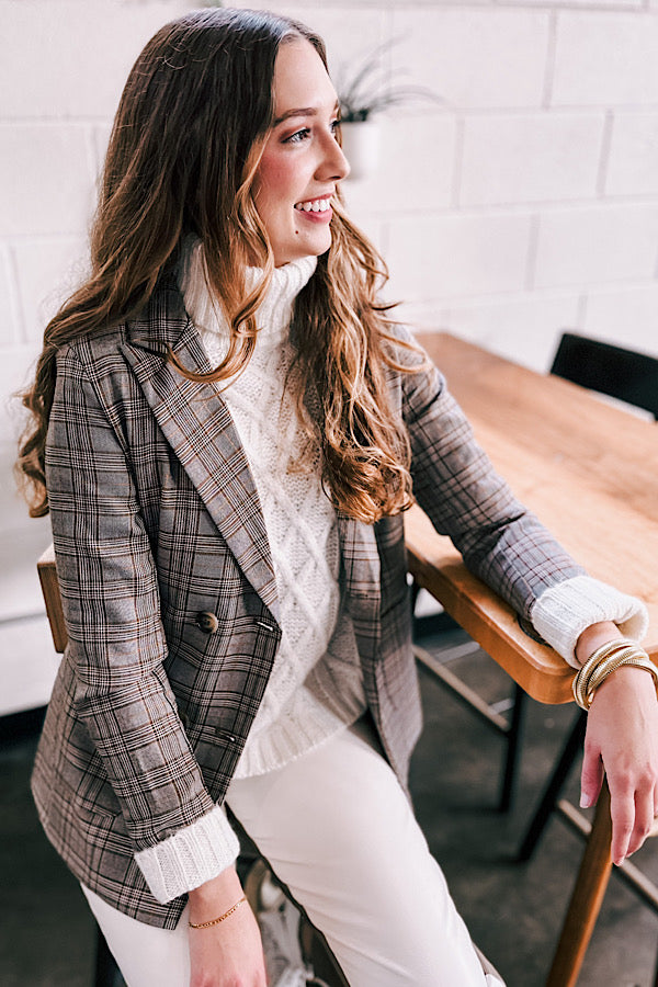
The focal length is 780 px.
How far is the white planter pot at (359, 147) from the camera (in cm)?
150.9
